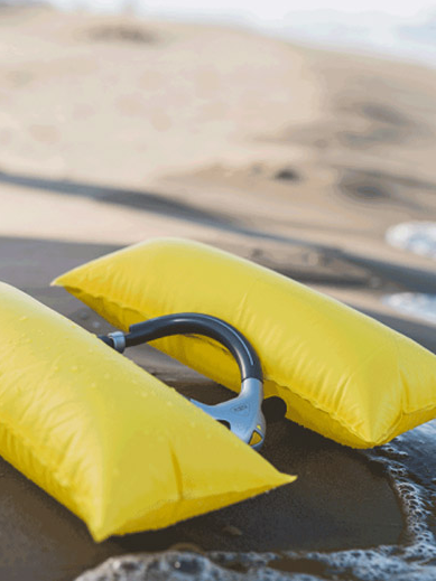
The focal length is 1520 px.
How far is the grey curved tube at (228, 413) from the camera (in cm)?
138.6
